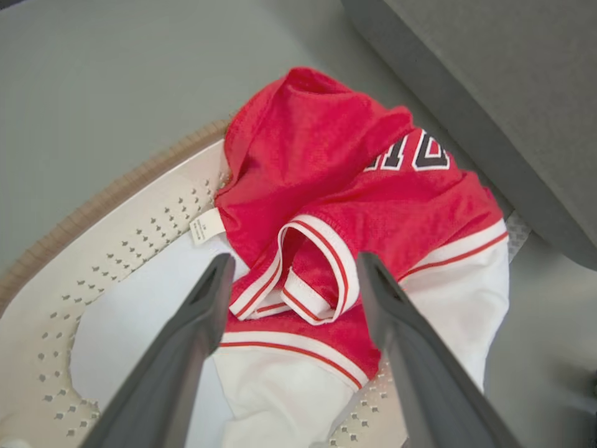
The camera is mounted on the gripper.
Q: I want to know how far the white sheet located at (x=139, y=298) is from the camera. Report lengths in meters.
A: About 0.236 m
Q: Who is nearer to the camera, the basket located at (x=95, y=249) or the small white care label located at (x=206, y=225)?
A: The basket
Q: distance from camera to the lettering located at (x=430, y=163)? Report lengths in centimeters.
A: About 20.9 cm
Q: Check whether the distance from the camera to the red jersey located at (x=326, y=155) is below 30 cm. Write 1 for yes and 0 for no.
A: 1
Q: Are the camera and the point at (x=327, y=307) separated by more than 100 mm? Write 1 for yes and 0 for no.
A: 1
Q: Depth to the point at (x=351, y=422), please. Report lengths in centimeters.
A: About 22.8 cm
